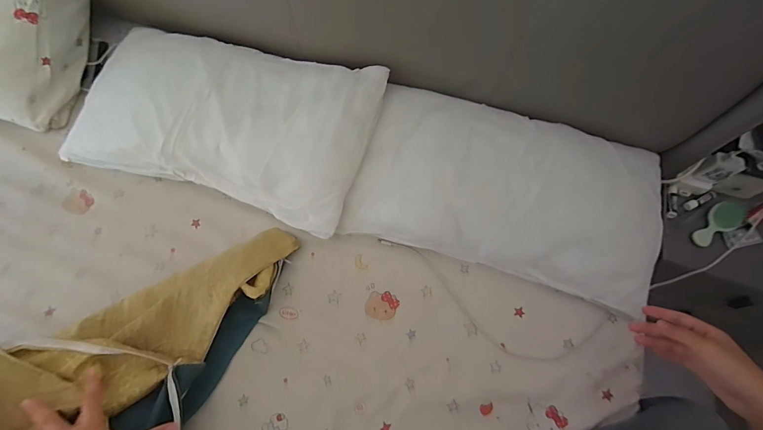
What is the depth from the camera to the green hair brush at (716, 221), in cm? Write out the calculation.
Opposite edges: (691, 240), (749, 205)
Real size across the line of sight ≈ 13.3 cm
Size in the image = √((749 - 691)² + (240 - 205)²) = 68 px
Focal length ≈ 360 px
Depth = focal length × real size / size in the image = 360 × 13.3 / 68 = 70.4 cm
